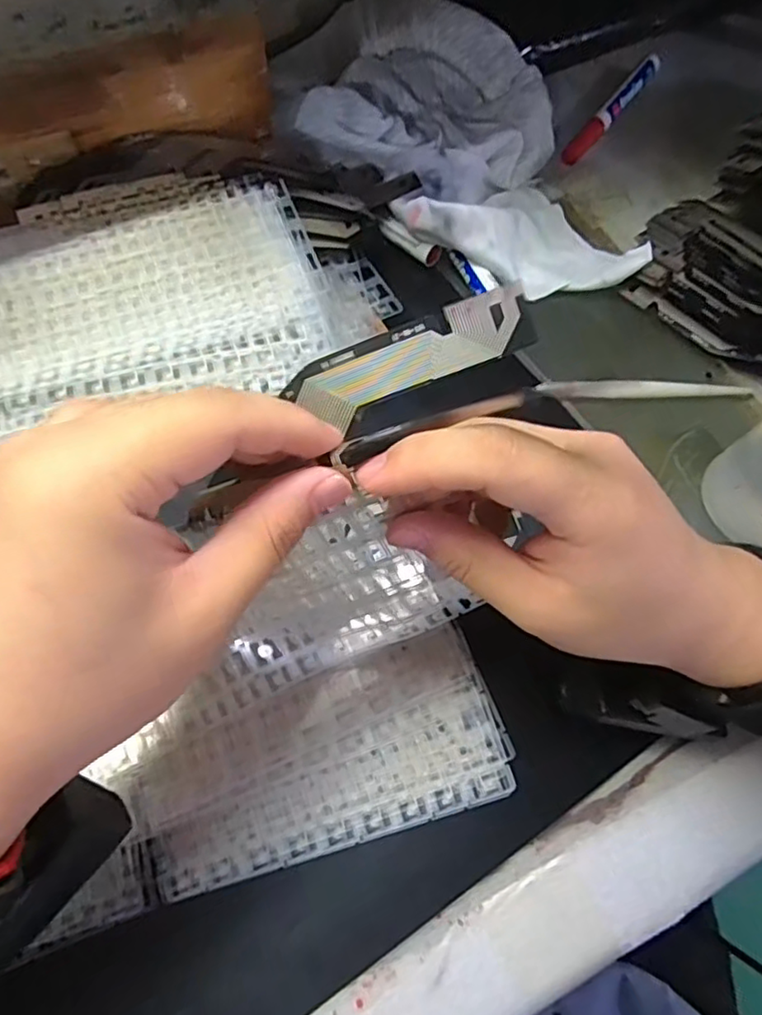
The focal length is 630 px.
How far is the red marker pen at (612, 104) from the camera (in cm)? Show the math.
Edge pixels: (659, 57), (564, 164)
True size across the line of sight ≈ 11.1 cm
Size in pixels = √((659 - 564)² + (164 - 57)²) = 143 px
Depth = focal length × true size / size in pixels = 630 × 11.1 / 143 = 48.9 cm
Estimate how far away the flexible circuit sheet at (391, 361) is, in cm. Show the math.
Edge pixels: (293, 403), (518, 288)
True size across the line of sight ≈ 8.5 cm
Size in pixels = √((518 - 293)² + (403 - 288)²) = 253 px
Depth = focal length × true size / size in pixels = 630 × 8.5 / 253 = 21.2 cm
